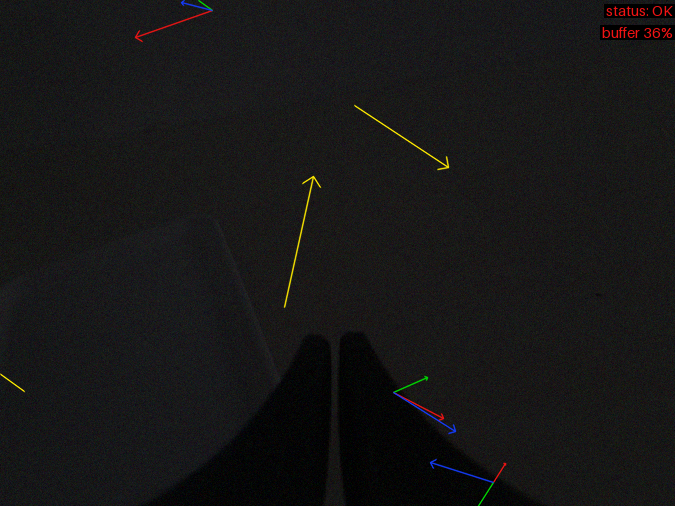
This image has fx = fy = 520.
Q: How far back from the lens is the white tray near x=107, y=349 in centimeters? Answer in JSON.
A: {"answer_cm": 37.4}
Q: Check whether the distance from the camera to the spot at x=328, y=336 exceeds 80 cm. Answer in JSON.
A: {"answer": false}
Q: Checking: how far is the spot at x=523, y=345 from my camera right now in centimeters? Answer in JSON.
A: {"answer_cm": 31.7}
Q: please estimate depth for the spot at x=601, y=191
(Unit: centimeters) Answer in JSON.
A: {"answer_cm": 42.9}
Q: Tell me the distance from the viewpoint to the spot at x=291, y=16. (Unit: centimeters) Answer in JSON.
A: {"answer_cm": 59.1}
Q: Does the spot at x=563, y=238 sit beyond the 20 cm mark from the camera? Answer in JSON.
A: {"answer": true}
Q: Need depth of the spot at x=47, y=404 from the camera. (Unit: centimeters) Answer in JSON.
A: {"answer_cm": 34.2}
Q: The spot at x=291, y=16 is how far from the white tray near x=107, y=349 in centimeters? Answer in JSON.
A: {"answer_cm": 40.9}
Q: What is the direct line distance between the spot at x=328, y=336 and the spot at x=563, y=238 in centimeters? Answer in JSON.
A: {"answer_cm": 19.1}
